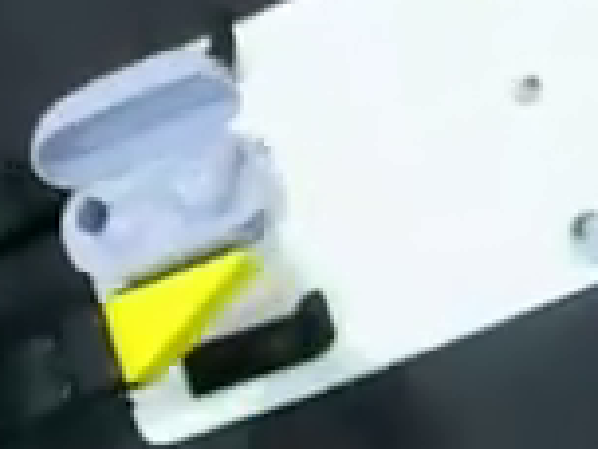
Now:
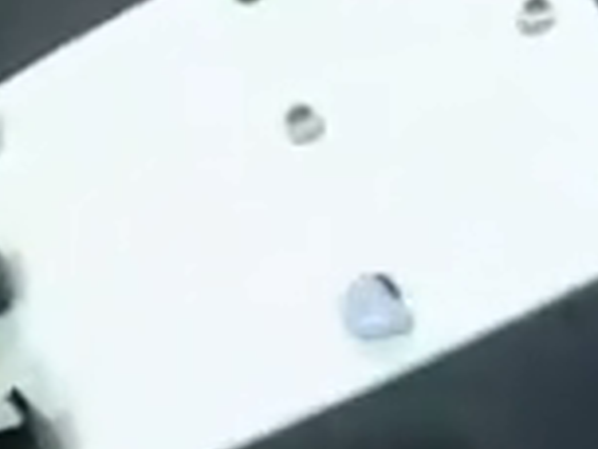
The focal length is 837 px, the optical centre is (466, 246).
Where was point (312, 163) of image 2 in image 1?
[536, 123]
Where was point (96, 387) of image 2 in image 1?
[354, 285]
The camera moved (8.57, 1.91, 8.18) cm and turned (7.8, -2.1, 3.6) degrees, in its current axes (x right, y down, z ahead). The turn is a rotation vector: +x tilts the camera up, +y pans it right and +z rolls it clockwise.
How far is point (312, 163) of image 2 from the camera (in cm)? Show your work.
Match in image 1: (536, 123)
Lens distortion: small
Without the rotation = (536, 123) rotated by (-7.8, 2.1, -3.6) degrees = (562, 232)
Disparity in x = 562 − 312 = 250 px
Pixels from centre = 562 − 466 = 96 px
Depth = (focal length × move right − pixels from centre × move ahead) ÷ disparity = (837 × 8.57 − 96 × 8.18) ÷ 250 = (7173.09 − 785.28) ÷ 250 = 6387.81 ÷ 250 = 25.6 cm
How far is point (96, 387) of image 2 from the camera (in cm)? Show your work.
Match in image 1: (354, 285)
Lens distortion: too large to triangulate
Depth by eye ≈ 24.2 cm
